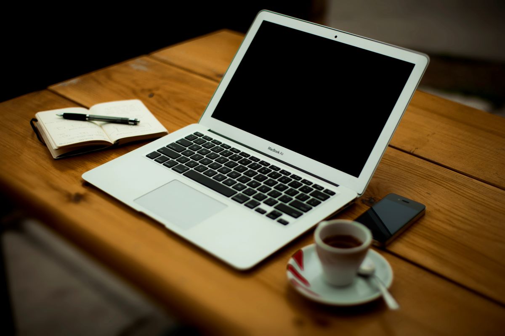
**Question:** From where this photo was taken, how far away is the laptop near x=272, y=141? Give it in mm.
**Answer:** The depth is 993 mm.

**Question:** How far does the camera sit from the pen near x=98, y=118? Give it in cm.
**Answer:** 107.5 cm or so.

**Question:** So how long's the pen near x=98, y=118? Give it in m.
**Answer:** I'd say 0.130 m.

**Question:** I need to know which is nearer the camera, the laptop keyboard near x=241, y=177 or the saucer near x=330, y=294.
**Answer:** The saucer, it seems.

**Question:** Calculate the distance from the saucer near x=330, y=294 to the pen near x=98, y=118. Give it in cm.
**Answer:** About 48.8 cm.

